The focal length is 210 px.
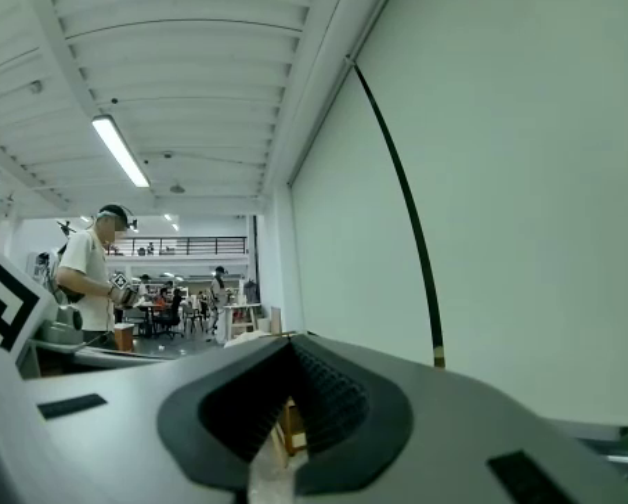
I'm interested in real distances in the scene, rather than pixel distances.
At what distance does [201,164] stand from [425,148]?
2.659m

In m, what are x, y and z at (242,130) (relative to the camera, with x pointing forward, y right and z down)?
(1.996, -0.770, -1.334)

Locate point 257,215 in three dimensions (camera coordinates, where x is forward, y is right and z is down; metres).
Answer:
(3.595, -0.996, -0.651)

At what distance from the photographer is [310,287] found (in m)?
2.125

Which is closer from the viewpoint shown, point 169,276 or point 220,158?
point 220,158

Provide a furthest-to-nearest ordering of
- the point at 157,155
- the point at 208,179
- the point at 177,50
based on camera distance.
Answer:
the point at 208,179, the point at 157,155, the point at 177,50

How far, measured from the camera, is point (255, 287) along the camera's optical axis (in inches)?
157.39

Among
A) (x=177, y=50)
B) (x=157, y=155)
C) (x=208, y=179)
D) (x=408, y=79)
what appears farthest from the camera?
(x=208, y=179)

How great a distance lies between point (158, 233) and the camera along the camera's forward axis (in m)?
3.548

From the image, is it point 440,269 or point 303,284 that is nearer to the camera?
point 440,269

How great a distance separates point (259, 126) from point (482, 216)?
7.178ft

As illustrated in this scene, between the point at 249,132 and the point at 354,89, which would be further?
the point at 249,132

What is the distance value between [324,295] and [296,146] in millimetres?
1498

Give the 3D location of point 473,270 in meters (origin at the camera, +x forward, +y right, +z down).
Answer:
(0.638, 0.547, 0.072)

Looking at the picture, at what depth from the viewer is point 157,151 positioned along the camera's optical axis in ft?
6.348

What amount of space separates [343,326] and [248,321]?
8.282 ft

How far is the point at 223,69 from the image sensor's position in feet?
4.066

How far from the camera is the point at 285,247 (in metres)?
2.496

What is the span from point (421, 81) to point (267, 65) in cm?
130.3

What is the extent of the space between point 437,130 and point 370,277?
0.816 m

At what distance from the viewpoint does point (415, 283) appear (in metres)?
0.885

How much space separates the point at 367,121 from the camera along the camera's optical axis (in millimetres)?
1095

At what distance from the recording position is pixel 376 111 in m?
1.002
